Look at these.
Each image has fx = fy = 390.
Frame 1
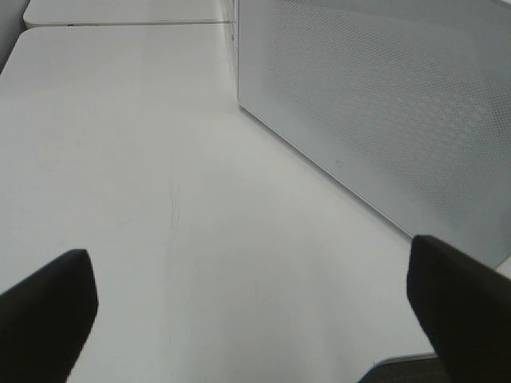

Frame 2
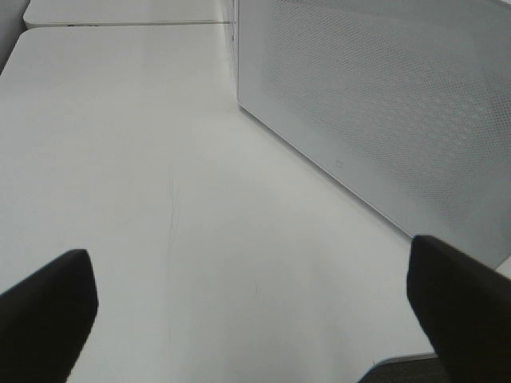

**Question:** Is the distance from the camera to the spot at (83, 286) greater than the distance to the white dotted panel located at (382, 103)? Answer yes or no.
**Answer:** No.

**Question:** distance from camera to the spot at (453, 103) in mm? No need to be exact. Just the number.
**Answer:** 293

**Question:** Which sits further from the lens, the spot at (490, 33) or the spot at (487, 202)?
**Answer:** spot at (487, 202)

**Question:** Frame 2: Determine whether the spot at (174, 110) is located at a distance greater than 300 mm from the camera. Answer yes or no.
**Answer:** Yes.

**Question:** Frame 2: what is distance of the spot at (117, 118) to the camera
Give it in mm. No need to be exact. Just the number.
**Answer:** 516

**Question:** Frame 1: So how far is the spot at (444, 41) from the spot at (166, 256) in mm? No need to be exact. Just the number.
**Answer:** 300

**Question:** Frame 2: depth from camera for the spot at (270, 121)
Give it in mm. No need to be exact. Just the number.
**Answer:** 496

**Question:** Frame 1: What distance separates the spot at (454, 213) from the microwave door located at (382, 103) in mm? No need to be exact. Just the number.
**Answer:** 113

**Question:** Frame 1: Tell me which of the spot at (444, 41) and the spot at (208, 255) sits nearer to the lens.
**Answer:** spot at (444, 41)

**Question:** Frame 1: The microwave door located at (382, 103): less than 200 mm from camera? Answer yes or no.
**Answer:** No.

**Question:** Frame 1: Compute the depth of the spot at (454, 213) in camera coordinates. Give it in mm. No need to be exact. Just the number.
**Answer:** 342

